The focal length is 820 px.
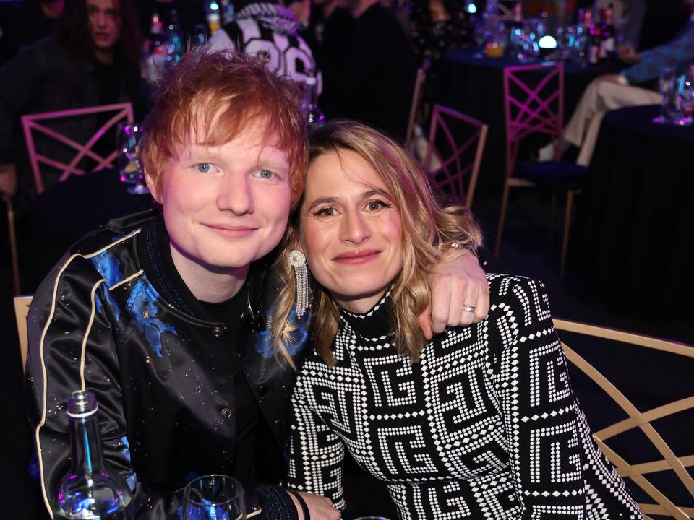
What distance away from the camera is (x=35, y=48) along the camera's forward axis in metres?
3.73

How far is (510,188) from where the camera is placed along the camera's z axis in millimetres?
6153

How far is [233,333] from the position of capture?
151cm

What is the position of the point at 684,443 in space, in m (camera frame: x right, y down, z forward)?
(1.22, 0.66, 3.00)

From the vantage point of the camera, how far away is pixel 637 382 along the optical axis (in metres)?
3.40

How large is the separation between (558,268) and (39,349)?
3.77m

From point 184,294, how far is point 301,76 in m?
2.66

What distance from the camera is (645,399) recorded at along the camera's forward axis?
326 centimetres

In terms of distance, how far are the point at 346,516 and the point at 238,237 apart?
122 centimetres

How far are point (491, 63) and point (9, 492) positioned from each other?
169 inches

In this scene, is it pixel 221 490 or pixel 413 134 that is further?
pixel 413 134

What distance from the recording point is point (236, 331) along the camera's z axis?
1524 millimetres

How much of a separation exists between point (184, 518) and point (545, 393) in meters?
0.69

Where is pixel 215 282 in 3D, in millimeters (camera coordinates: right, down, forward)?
(-234, 39, 1450)

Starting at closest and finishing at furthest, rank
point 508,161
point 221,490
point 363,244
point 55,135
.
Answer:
point 221,490, point 363,244, point 55,135, point 508,161

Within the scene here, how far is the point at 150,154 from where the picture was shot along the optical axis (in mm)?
1367

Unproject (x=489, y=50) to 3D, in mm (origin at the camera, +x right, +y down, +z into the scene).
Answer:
(1044, -1538, 6034)

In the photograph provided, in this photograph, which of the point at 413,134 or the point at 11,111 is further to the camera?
the point at 413,134

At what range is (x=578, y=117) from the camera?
5.47 metres

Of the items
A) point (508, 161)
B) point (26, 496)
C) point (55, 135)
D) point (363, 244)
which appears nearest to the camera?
point (363, 244)

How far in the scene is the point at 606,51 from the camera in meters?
5.92

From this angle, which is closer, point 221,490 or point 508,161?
point 221,490

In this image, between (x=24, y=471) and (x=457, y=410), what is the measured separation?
186 cm
